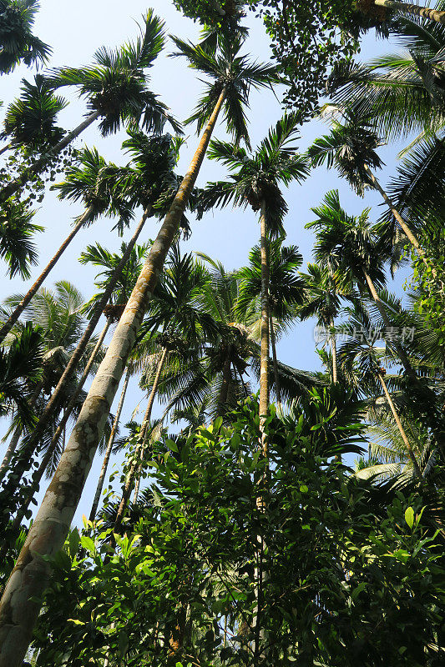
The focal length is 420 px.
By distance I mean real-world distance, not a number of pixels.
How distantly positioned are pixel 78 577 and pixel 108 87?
40.6 feet

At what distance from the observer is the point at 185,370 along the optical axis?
13.5 m

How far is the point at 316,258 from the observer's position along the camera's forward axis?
1417 centimetres

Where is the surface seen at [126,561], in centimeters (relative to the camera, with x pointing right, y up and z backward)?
(-66, -156, -284)

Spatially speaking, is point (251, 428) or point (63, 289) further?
point (63, 289)

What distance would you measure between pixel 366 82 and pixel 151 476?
29.1 feet

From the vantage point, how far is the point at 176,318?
11.7m

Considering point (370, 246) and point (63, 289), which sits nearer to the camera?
point (370, 246)

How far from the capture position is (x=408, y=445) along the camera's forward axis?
11.3m

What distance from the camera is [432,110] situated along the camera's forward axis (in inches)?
332

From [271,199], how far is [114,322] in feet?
20.4

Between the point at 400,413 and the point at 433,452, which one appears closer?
the point at 433,452

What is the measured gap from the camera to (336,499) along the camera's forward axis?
2.97 meters

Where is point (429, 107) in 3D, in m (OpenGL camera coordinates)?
(4.31, 4.72, -8.67)

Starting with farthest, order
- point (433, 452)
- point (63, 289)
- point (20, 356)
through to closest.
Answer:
point (63, 289)
point (433, 452)
point (20, 356)

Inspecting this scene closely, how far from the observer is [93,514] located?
11.1 m

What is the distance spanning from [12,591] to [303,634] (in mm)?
1744

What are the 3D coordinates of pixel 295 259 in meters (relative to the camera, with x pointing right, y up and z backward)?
(2.12, 2.14, -12.03)

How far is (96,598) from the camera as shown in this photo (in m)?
2.63

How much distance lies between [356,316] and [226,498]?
1280 centimetres

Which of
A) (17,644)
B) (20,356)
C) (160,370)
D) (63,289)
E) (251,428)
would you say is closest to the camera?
(17,644)

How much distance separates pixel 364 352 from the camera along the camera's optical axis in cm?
1403

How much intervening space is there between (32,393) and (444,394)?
12516 mm
